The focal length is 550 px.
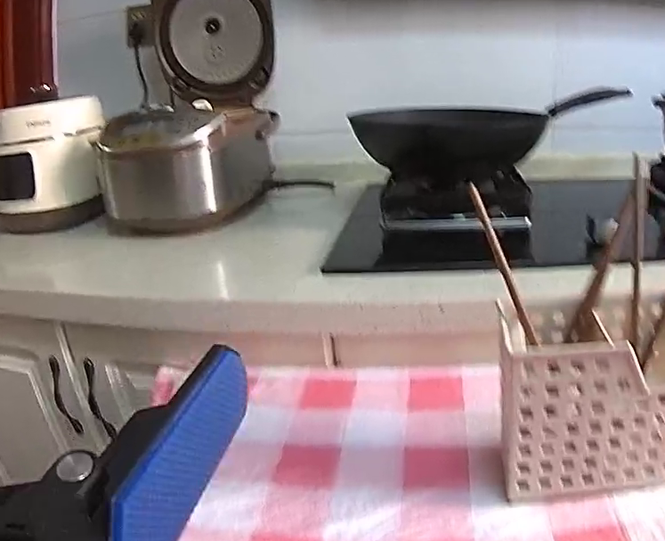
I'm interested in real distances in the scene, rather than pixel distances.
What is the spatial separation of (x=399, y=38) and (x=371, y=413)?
0.77 m

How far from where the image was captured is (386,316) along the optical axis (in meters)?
0.57

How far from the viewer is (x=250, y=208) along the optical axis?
3.141 ft

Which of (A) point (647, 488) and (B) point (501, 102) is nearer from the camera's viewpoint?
(A) point (647, 488)

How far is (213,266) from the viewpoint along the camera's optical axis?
70.3 cm

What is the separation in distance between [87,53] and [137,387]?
855 mm

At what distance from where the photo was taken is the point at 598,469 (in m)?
0.36

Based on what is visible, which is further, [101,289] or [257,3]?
[257,3]

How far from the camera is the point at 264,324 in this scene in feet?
1.96

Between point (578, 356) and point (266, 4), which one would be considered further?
point (266, 4)

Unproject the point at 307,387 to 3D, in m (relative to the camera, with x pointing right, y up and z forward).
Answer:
(-0.031, -0.127, 0.596)

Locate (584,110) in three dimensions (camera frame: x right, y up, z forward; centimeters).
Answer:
(50.5, 32.2, 99.8)

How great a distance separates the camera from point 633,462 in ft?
1.18

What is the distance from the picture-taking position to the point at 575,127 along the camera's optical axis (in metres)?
1.01

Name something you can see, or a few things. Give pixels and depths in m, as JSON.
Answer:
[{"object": "pale perforated utensil basket", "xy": [587, 415], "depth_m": 0.347}, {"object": "wok", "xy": [449, 136], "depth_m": 0.680}, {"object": "white counter", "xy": [118, 271], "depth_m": 0.712}]

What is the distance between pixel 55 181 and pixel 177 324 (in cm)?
44.8

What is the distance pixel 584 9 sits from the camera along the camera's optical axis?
92.1 cm

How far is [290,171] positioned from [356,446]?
736mm
